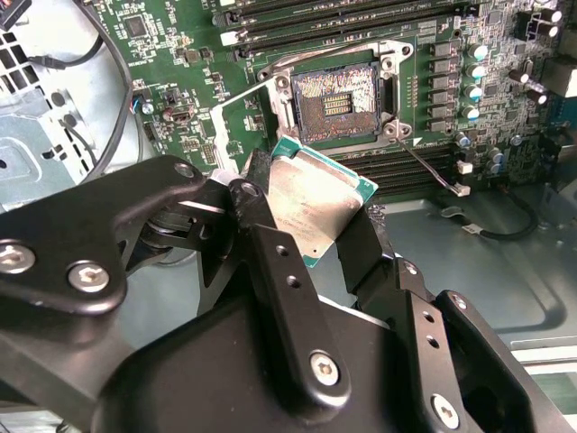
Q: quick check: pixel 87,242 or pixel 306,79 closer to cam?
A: pixel 87,242
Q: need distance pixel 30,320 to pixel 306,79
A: ~22 centimetres
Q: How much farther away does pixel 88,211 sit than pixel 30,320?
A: ~2 centimetres
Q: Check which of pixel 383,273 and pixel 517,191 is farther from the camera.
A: pixel 517,191
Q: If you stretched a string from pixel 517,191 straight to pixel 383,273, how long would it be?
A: ~23 centimetres
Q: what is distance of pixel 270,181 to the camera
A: ~14 centimetres
